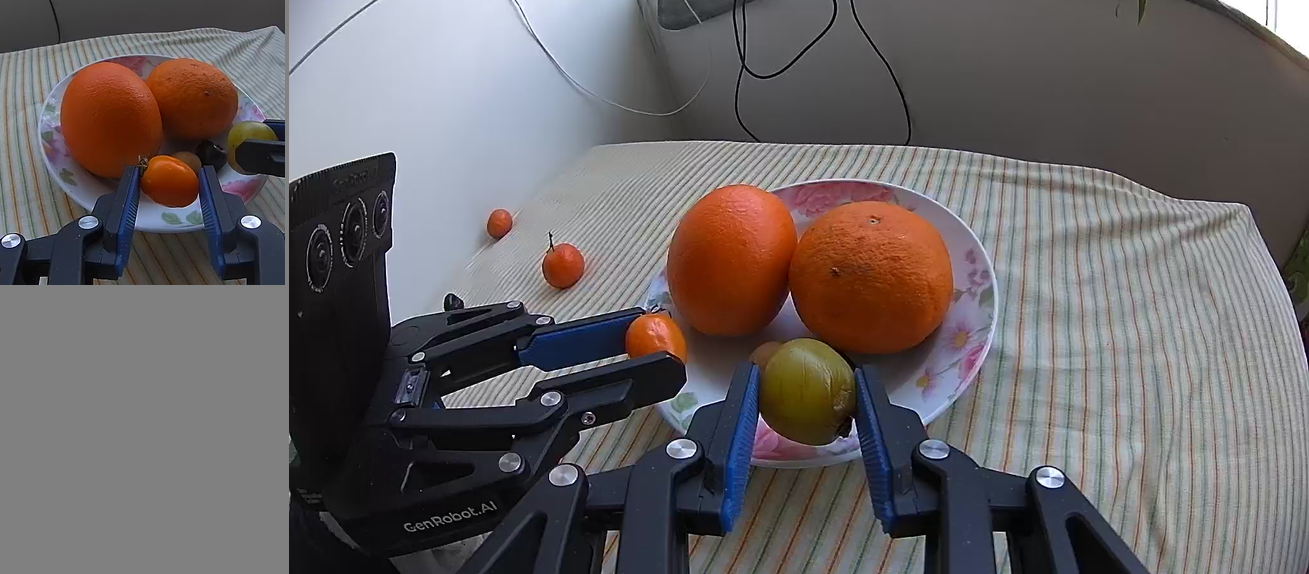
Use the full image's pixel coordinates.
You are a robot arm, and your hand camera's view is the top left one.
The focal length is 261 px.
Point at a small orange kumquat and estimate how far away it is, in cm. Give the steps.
Pixel: (171, 181)
Edge pixels: (162, 205), (179, 159)
Apparent size = √((179 − 162)² + (205 − 159)²) = 49 px
Actual size ≈ 2.2 cm
Distance = focal length × actual size / apparent size = 261 × 2.2 / 49 = 11.7 cm
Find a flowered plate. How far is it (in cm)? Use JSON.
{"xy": [50, 121], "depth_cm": 17.1}
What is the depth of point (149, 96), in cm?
16.0
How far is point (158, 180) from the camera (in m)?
0.110
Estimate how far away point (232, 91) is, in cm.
19.2
